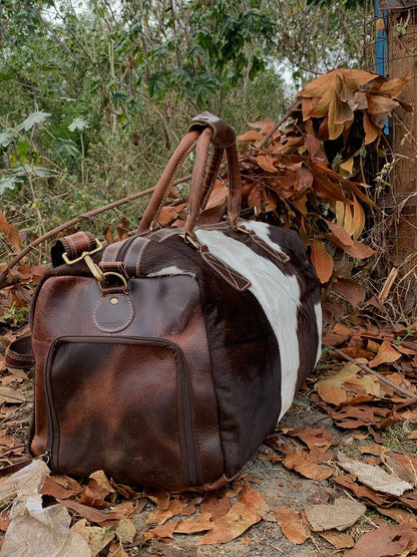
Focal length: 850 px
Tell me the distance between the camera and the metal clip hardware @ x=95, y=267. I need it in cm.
About 101.9 centimetres.
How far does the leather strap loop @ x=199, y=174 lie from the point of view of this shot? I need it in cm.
About 109.4 centimetres.
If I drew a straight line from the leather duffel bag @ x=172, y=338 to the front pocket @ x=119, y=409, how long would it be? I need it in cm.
About 10.8 centimetres.
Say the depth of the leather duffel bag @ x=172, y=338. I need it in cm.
About 98.9 centimetres.
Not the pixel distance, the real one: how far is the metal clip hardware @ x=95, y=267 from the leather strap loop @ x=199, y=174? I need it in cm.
About 18.9 centimetres.
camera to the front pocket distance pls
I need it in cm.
About 100.6 centimetres.
